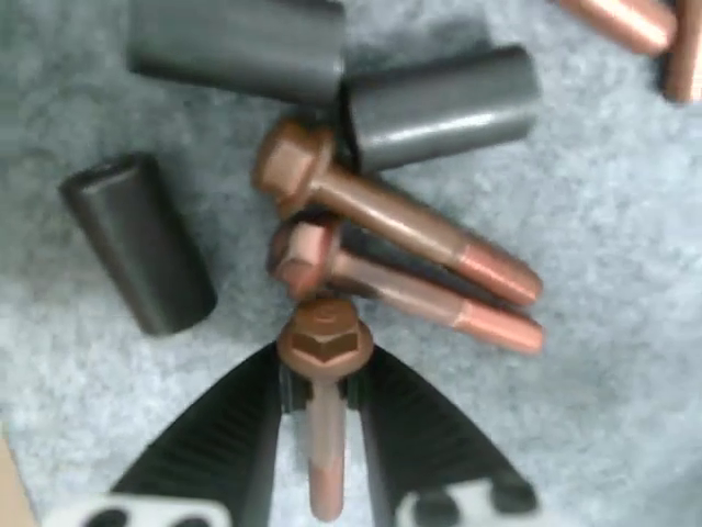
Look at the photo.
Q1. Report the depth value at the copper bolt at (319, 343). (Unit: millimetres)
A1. 91 millimetres

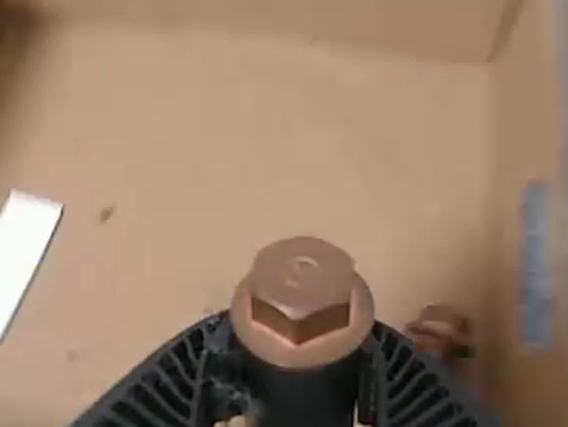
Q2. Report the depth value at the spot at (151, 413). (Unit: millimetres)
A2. 104 millimetres

